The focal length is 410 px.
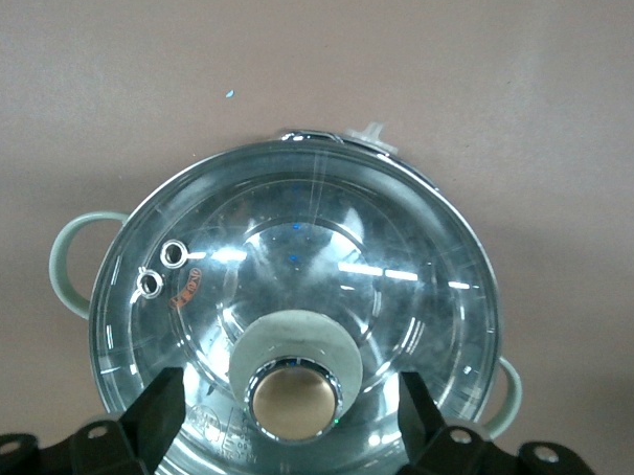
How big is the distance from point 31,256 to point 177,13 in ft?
0.810

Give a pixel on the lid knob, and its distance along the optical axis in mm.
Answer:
[290, 398], 178 mm

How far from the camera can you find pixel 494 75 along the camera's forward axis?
347 mm

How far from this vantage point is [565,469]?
0.306 feet

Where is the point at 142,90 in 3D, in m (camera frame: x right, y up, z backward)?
(-0.145, 0.122, -0.337)

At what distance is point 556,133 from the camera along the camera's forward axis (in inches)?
14.08

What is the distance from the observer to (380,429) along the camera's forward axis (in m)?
0.256

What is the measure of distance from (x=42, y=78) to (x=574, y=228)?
0.484 meters

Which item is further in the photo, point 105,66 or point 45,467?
point 105,66

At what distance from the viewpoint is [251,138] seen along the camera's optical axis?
0.347 meters

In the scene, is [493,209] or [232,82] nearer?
[232,82]

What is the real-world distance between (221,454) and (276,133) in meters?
0.247

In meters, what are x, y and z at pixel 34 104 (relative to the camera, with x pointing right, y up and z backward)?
(-0.236, 0.111, -0.337)

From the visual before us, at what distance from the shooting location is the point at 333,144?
0.223 meters

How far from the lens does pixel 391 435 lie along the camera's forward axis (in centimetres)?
25.4

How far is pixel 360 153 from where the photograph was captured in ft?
0.728

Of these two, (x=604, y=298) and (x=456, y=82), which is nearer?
(x=456, y=82)

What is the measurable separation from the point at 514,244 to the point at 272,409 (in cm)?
29.0
